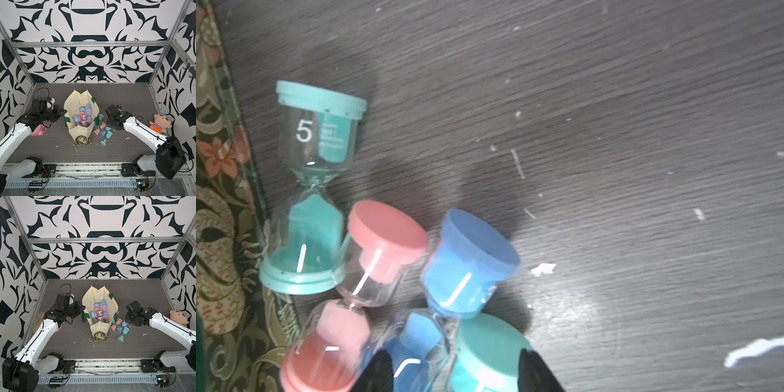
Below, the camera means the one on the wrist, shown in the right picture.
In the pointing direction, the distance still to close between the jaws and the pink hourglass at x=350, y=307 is 3 in.
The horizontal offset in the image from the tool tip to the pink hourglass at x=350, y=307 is 3 in to the left.
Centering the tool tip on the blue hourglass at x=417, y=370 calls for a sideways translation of 1 in to the left.
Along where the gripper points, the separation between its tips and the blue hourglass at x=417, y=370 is 2 in.
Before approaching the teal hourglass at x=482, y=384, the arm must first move 0 in to the right and 2 in down.
